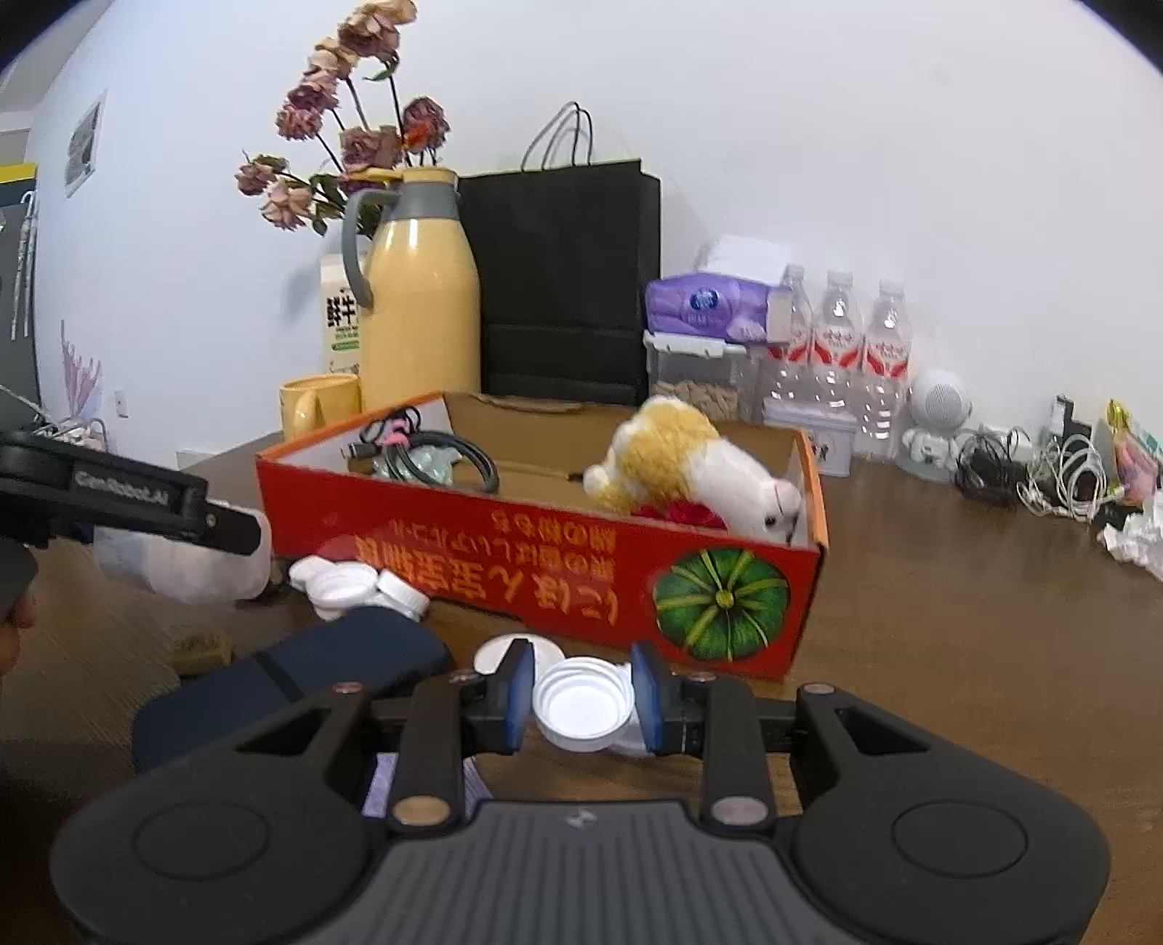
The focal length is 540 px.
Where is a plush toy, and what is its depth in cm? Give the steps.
Location: (668, 454)
Endpoints: (609, 448), (789, 482)
Size in pixels = sqrt((789 - 609)^2 + (482 - 448)^2) = 183 px
Physical size: about 10.7 cm
Distance from the camera = focal length * physical size / size in pixels = 540 * 10.7 / 183 = 31.6 cm
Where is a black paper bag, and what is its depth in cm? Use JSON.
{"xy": [563, 240], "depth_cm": 55.9}
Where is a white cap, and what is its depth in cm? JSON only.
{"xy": [405, 598], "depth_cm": 26.0}
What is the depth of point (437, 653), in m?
0.21
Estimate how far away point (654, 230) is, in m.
0.55
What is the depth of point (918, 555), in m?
0.36
